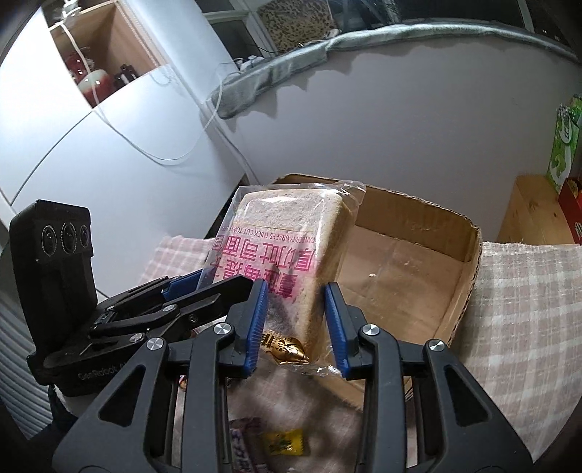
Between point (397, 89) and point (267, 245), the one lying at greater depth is point (397, 89).
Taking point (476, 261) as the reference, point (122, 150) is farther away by 30.2 centimeters.
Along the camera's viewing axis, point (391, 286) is 20.1 centimeters out.
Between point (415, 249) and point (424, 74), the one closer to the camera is point (415, 249).
